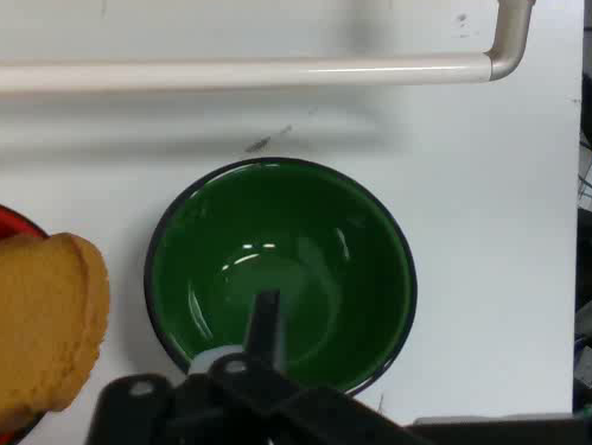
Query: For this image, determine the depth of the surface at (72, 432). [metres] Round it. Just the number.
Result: 0.43
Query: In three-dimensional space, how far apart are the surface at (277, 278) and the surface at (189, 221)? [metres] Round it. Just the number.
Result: 0.07
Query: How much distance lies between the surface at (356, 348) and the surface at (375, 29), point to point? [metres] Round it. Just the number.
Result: 0.25
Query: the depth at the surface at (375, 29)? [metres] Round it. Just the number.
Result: 0.54
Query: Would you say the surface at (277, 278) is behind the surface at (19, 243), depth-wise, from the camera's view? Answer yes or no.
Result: Yes.
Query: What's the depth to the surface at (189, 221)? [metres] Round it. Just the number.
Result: 0.41
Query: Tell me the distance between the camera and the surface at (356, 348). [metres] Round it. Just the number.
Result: 0.42
